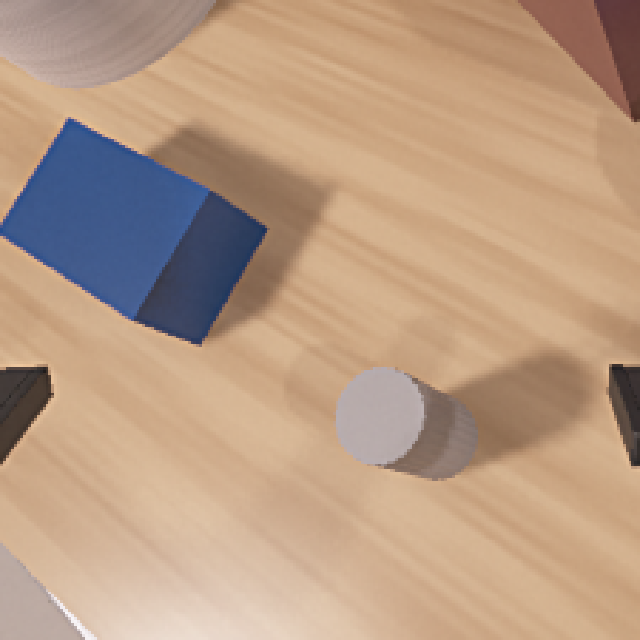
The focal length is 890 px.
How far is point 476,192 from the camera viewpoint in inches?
7.47

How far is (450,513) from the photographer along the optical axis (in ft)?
0.579

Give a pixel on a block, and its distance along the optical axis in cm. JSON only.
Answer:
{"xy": [132, 231], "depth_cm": 19.7}

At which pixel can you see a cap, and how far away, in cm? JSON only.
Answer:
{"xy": [405, 425], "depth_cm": 15.2}

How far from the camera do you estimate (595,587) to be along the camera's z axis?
16.1 centimetres

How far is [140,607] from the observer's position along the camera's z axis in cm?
20.3

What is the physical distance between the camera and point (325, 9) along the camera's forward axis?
22.1cm

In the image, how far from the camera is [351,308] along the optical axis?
197 mm
